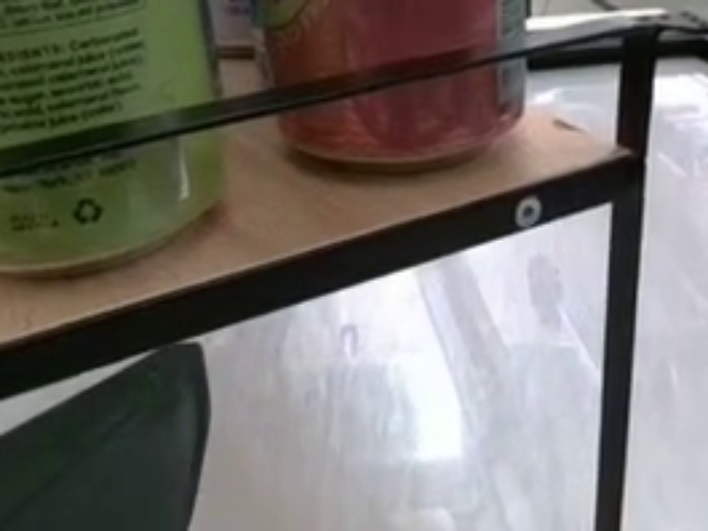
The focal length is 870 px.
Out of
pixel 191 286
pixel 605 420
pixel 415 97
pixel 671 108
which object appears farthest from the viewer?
pixel 671 108

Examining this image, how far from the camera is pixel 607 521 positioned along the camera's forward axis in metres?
0.277

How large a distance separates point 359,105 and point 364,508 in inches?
6.85

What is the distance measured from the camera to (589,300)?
0.420 metres

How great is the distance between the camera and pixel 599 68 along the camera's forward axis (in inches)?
28.40

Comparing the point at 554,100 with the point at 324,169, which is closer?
the point at 324,169

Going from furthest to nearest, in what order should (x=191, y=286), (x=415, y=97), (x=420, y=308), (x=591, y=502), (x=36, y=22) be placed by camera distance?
(x=420, y=308), (x=591, y=502), (x=415, y=97), (x=191, y=286), (x=36, y=22)

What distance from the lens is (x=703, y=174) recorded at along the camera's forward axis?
0.531 meters

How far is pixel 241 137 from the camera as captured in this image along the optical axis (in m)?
0.234

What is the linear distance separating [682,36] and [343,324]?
505 mm

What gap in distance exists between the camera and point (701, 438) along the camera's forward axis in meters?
0.329

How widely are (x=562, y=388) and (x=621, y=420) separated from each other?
109 mm

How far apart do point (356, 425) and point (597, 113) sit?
373mm

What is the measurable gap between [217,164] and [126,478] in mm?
122

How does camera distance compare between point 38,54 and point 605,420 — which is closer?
point 38,54

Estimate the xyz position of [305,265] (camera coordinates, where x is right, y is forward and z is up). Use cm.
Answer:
(-1.0, 18.3, 0.0)

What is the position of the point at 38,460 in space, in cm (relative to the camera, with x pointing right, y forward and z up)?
(-2.6, 7.4, -1.6)

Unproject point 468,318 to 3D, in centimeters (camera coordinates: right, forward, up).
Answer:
(5.7, 41.7, -2.6)

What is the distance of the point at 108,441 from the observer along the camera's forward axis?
0.257 ft

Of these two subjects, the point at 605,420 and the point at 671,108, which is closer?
the point at 605,420

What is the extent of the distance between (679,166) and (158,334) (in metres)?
0.456

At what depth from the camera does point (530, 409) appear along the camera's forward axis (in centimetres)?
35.5

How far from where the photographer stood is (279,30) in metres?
0.198
